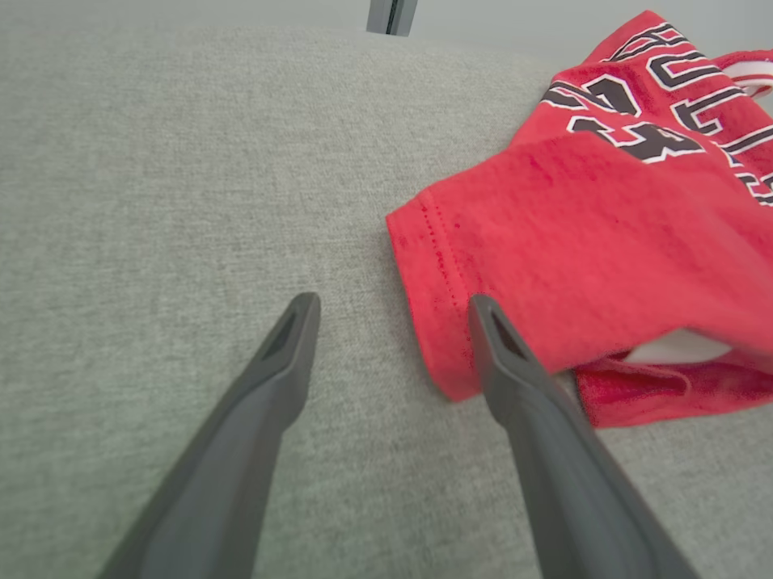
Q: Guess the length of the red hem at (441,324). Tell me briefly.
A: It's about 2.6 inches long.
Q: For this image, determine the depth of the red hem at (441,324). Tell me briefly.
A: 4.5 inches.
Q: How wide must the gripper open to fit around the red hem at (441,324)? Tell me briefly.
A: About 0.7 inches, judging by the image.
